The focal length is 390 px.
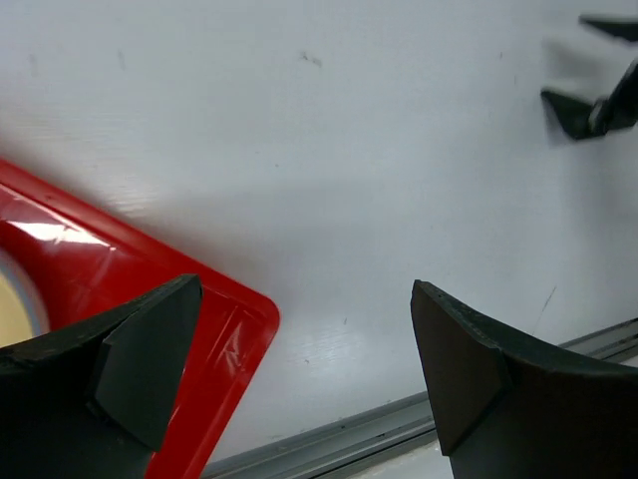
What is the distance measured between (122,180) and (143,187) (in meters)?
0.017

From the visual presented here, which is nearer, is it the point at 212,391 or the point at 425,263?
the point at 212,391

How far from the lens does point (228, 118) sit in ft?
1.190

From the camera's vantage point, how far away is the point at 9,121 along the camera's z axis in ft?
0.983

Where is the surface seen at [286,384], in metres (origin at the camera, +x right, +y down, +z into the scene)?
(-0.033, 0.144, 0.399)

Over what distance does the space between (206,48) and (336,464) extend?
17.60 inches

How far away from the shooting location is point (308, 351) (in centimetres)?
40.6

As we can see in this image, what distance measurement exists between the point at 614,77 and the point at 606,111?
18.3 cm

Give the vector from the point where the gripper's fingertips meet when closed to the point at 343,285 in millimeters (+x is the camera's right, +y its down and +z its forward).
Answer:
(32, 29, 267)

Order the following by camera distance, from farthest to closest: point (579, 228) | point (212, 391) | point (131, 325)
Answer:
point (579, 228) → point (212, 391) → point (131, 325)

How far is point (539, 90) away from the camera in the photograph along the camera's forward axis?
51.1 cm

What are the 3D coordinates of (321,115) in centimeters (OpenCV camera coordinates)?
(0.2, -13.0, 39.8)

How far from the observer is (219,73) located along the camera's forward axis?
1.174 feet

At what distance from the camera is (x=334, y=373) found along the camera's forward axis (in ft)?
1.374

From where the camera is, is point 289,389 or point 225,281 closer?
point 225,281

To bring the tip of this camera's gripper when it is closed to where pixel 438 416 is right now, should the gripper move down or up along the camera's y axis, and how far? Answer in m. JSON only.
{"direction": "down", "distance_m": 0.034}

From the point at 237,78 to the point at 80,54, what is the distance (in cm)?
12.8

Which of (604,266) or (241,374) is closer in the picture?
(241,374)

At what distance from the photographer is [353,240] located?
0.418 meters

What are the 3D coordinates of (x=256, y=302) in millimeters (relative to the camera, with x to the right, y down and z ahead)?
(-48, 46, 304)

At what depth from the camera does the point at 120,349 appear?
92 mm

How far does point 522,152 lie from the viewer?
1.659 ft

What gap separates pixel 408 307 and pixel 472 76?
0.942 feet

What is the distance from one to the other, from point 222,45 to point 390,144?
196 millimetres

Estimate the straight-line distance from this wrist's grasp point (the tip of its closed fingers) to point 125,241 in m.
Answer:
0.176

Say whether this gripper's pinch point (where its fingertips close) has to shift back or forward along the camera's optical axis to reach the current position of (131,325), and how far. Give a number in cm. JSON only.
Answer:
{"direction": "back", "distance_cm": 5.2}

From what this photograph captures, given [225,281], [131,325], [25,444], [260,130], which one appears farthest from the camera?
[260,130]
